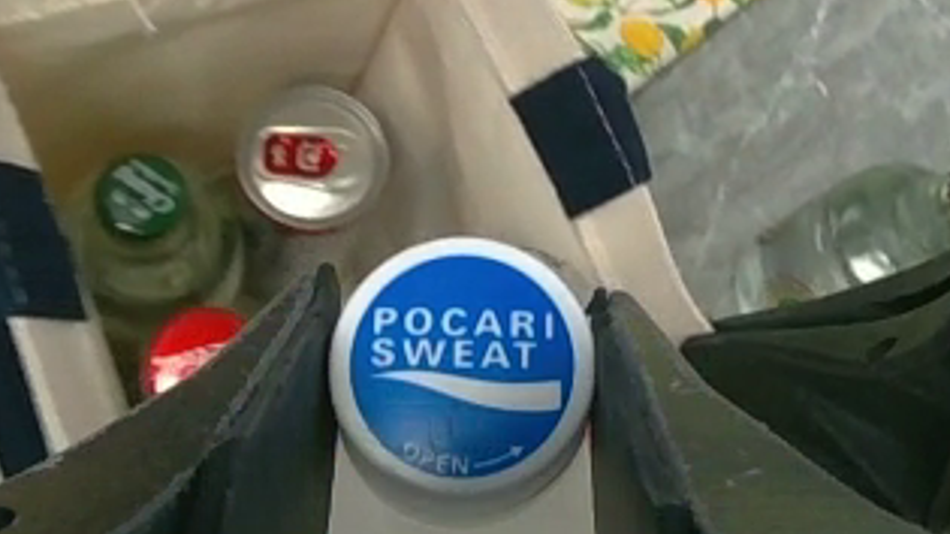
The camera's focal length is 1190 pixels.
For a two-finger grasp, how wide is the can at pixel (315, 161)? 1.9 in
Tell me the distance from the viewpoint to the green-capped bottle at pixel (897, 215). 17.8 in
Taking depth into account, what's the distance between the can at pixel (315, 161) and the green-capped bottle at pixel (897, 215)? 8.7 in
